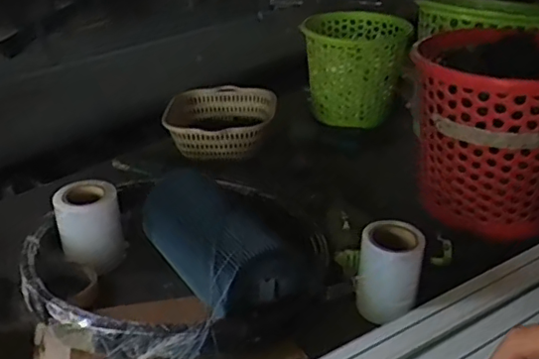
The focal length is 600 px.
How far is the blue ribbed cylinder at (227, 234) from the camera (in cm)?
75.5
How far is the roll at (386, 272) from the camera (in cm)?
70.4
